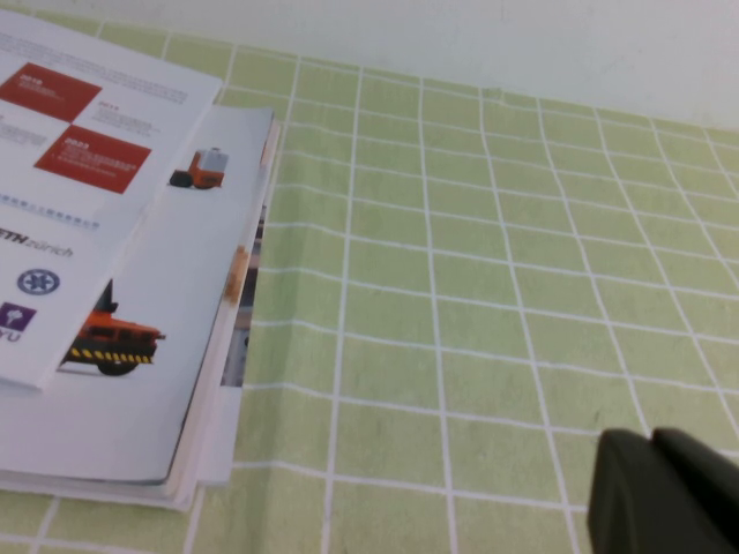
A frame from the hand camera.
### Does pixel (737, 365) lie beyond 17 cm of the camera? True or false?
true

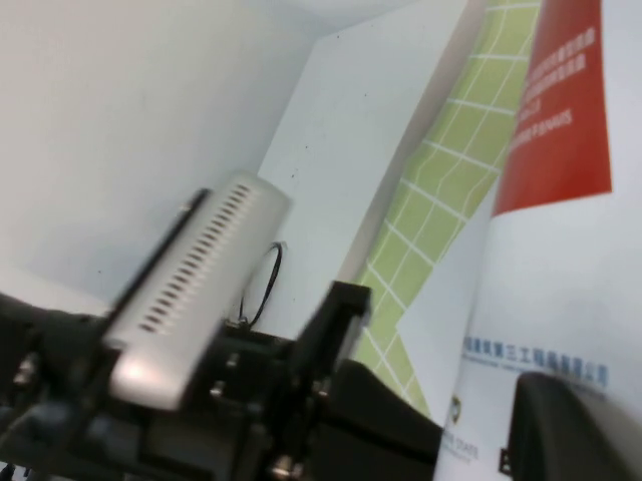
### Does pixel (136, 197) lie beyond 200 cm of the camera? True or false?
false

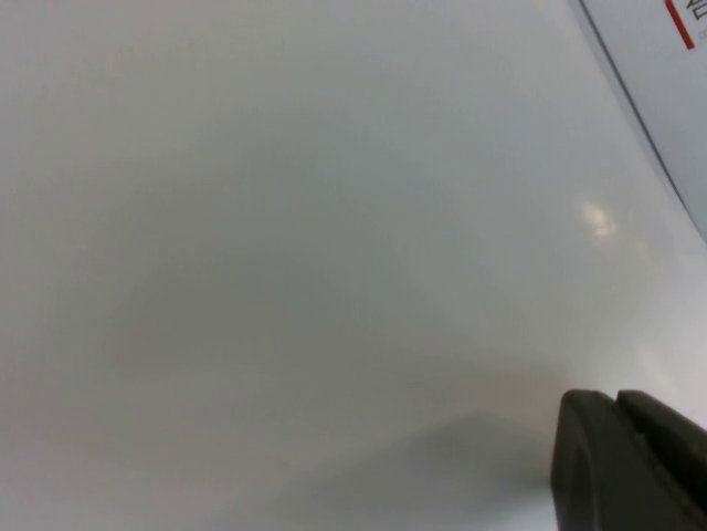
### Does pixel (98, 492) lie beyond 6 cm of the camera? True or false?
true

